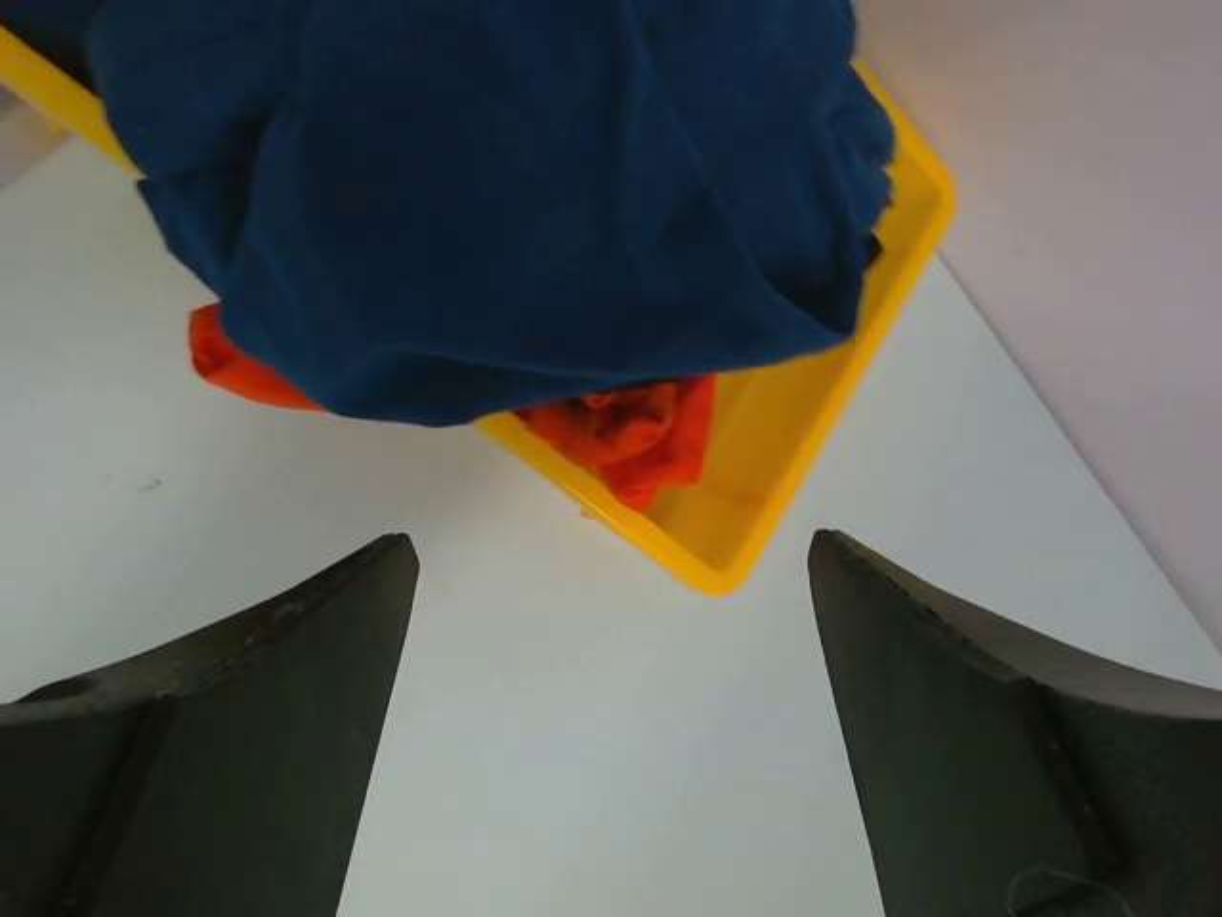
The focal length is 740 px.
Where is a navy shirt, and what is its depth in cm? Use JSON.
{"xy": [497, 190], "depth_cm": 19.0}
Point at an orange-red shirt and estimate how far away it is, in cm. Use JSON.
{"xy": [621, 425], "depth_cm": 27.2}
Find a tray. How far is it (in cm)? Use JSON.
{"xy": [898, 289], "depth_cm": 35.8}
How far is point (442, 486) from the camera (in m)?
0.326
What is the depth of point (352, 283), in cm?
18.8
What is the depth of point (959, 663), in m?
0.085
